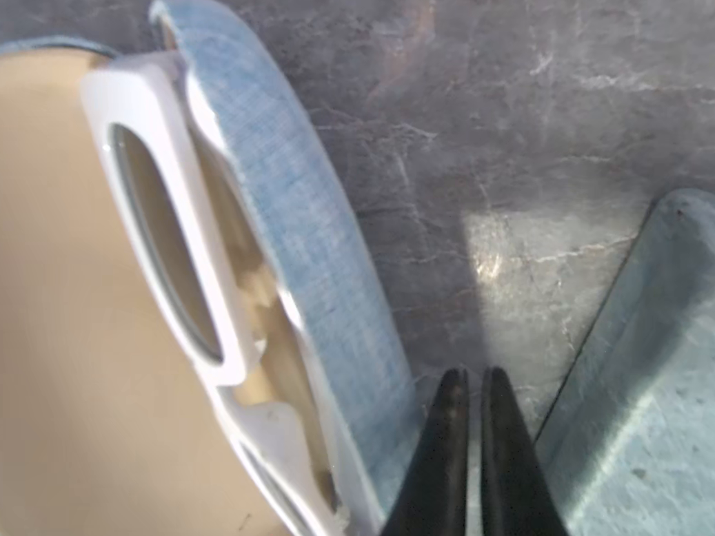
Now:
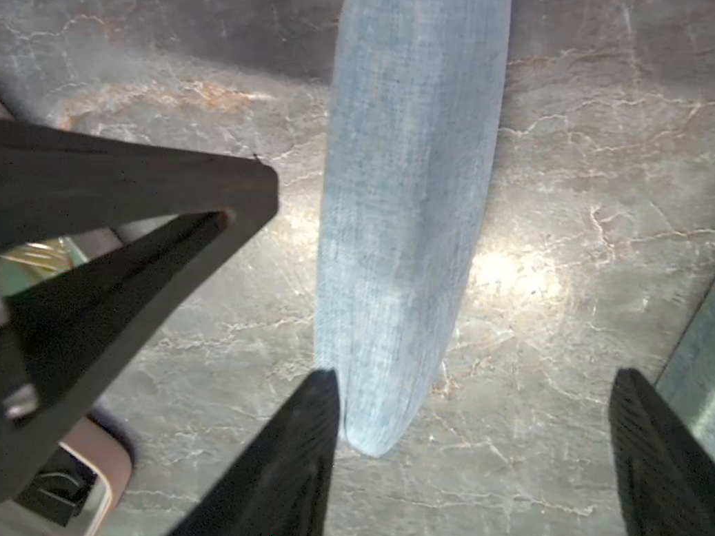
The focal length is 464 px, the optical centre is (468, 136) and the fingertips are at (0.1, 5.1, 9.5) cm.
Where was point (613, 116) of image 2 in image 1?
[402, 275]
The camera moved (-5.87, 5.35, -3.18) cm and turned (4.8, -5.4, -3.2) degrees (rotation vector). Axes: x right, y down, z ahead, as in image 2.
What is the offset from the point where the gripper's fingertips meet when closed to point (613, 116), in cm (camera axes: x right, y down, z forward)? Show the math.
Same point in image 1: (402, 275)
Lens distortion: small
Without the rotation = (402, 275) rotated by (-4.8, 5.4, 3.2) degrees = (436, 314)
Shift in y = 314 - 116 = 198 px
Pixels from centre = 314 - 136 = 178 px
Depth = (focal length * move down - pixels from centre * move ahead) / shift = (464 * 5.35 - 178 * (-3.18)) / 198 = (2482.4 - (-566.04)) / 198 = 3048.44 / 198 = 15.4 cm
Right of the camera = (x - centre x) * depth / focal length = (613 - 468) * 15.4 / 464 = 4.8 cm
Down from the camera = (y - centre y) * depth / focal length = (116 - 136) * 15.4 / 464 = -0.7 cm
From the fingertips = (right, down, depth) - fingertips = (4.8, -0.7, 15.4) - (0.1, 5.1, 9.5) = (4.7, -5.8, 5.9) cm
Would the fingertips close on that exact spot? no
